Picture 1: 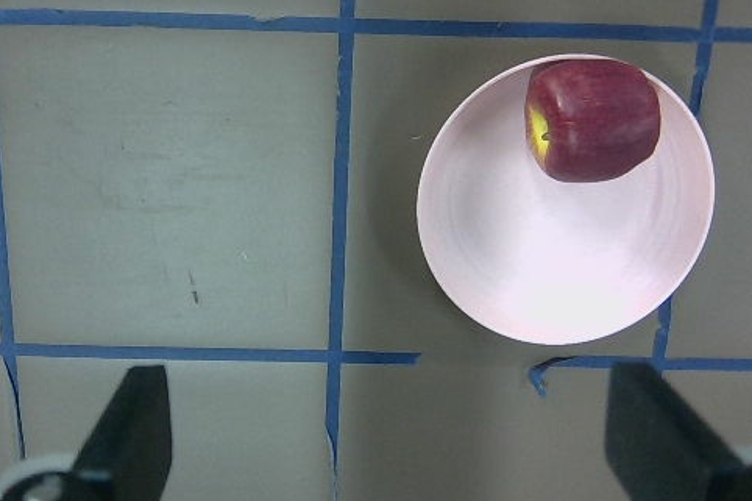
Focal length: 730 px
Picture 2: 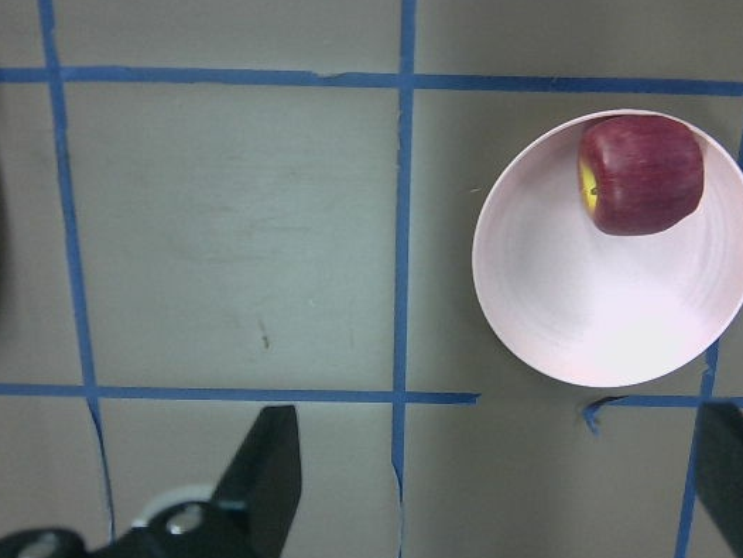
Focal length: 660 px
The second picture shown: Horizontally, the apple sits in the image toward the right.
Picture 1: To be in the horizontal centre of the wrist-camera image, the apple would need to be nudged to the left.
